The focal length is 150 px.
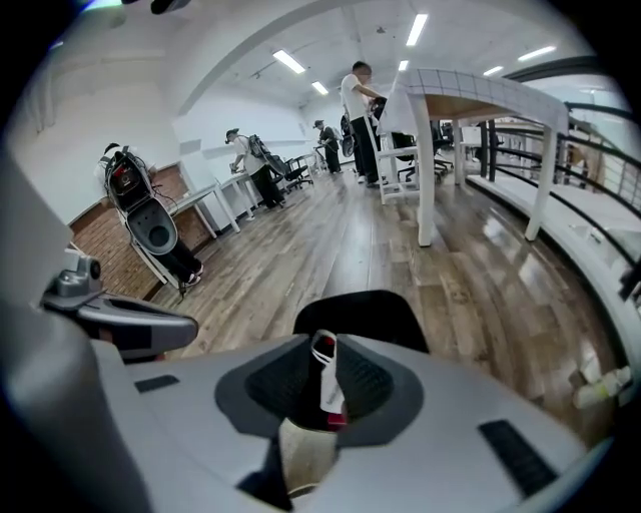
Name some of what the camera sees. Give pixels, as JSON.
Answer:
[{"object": "trash", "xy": [327, 373]}]

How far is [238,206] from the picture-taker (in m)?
2.740

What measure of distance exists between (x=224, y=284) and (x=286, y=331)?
2.432 ft

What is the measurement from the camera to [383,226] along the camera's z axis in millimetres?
951

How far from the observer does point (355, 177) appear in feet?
8.740

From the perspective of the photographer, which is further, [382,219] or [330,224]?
[330,224]

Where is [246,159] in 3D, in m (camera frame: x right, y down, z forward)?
(-1.188, -1.573, 2.009)

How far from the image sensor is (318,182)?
327.2cm

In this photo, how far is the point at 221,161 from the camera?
227.0 centimetres

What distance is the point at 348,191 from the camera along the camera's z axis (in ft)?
6.318

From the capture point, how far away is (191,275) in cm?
118.8

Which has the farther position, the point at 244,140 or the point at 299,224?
the point at 244,140

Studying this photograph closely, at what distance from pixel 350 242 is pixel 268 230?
1046 millimetres

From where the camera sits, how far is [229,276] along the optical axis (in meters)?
1.077

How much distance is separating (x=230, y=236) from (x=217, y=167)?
4.936 ft

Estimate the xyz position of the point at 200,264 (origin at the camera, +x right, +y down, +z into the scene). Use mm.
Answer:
(-1266, 53, 1339)

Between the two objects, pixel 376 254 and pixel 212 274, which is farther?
pixel 212 274

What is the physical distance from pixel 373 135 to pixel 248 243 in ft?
4.965
